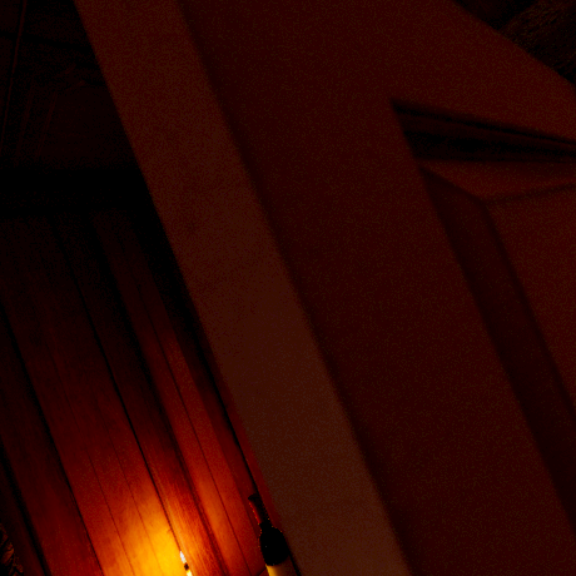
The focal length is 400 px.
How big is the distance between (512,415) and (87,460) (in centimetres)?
183

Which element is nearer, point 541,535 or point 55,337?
point 541,535

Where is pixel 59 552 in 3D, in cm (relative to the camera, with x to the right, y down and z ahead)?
(-86, 100, 148)

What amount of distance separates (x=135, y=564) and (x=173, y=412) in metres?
0.63

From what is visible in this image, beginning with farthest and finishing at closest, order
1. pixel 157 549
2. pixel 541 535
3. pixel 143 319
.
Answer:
pixel 143 319, pixel 157 549, pixel 541 535

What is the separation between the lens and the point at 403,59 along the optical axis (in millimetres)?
290

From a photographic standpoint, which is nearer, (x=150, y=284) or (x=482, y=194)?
(x=482, y=194)

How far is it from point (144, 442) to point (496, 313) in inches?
72.8

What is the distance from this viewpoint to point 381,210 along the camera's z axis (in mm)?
206

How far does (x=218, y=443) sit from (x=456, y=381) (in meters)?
2.01

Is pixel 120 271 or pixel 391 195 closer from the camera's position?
pixel 391 195

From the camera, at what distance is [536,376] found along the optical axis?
280mm

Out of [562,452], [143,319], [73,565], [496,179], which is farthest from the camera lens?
[143,319]

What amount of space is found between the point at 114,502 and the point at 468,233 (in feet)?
6.10

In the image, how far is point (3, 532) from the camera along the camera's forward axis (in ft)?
4.30

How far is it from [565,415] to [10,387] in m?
1.85

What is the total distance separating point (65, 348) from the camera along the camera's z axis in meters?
1.74

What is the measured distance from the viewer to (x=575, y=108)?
754mm

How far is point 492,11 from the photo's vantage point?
100 centimetres

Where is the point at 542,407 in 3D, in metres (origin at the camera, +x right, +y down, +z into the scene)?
(0.18, 0.09, 0.28)

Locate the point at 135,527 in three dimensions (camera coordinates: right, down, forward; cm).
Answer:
(-64, 102, 166)

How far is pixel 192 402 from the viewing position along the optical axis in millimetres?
1999

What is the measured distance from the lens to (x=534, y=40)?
0.87 meters
